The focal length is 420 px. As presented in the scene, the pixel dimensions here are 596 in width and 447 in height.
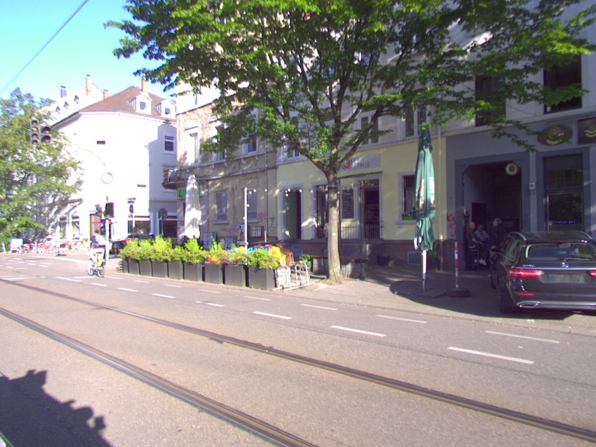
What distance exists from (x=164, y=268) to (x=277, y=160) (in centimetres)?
812

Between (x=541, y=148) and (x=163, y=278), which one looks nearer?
(x=541, y=148)

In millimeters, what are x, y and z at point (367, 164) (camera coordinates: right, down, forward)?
(2846, -2348, 16879)

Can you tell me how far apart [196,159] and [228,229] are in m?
5.74

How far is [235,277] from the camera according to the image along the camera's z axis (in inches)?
479

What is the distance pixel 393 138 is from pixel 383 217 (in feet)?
13.4

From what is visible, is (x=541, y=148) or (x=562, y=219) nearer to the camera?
(x=541, y=148)

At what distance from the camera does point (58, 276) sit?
16119mm

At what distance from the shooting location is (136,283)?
13304 millimetres

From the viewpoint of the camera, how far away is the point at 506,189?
1626 cm

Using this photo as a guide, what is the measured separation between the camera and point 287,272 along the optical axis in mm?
11920

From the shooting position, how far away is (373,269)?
1475cm

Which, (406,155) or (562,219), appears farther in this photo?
(406,155)

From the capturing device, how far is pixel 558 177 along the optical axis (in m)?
12.3

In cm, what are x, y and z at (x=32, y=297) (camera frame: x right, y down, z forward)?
(-630, 172, 1024)

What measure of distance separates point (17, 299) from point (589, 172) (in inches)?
598

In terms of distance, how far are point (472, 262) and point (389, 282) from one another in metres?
4.02

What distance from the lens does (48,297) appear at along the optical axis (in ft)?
33.5

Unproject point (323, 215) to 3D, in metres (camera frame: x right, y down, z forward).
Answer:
(1.21, -0.34, 19.21)

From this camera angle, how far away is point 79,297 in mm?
9857

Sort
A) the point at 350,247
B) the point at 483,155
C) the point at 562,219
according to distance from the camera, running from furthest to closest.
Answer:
the point at 350,247 → the point at 483,155 → the point at 562,219

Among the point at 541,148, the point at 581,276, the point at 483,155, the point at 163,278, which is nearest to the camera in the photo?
the point at 581,276

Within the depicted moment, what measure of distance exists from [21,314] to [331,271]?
28.5 feet
